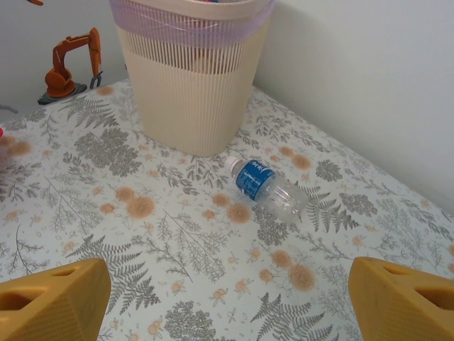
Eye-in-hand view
[request] Estimate how much forward motion is left before the fingertips draw even with the bin seen at [188, 85].
a: 0.232 m
b: 0.137 m
c: 0.662 m
d: 0.392 m
[reply] d
[request] Is the bin seen at [188, 85] to the gripper's left or to its right?
a: left
b: right
[reply] a
